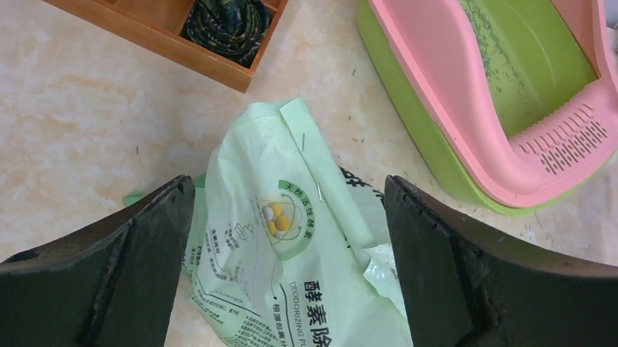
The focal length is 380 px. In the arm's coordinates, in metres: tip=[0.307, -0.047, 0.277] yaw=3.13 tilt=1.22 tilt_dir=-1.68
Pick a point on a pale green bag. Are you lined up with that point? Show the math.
Pale green bag: at (278, 261)
Going straight down, the gripper lands at: (237, 222)
Error right in the picture ~ 0.021 m
Error up in the picture ~ -0.027 m
Picture right, in the arm's axes = (cos(yaw), sin(yaw)) = (cos(3.13), sin(3.13)) = (-1.000, 0.012)
Picture up, in the arm's axes = (-sin(yaw), cos(yaw)) = (-0.012, -1.000)
Move = error right * picture right + error up * picture up = 0.021 * (-1.000, 0.012) + (-0.027) * (-0.012, -1.000) = (-0.021, 0.027) m
Goal = tip + move = (0.307, -0.047) + (-0.021, 0.027) = (0.286, -0.020) m
Distance to move = sqrt((-0.021)**2 + 0.027**2) = 0.034 m
Lined up (within 0.02 m)? 0.034 >= 0.02, so no
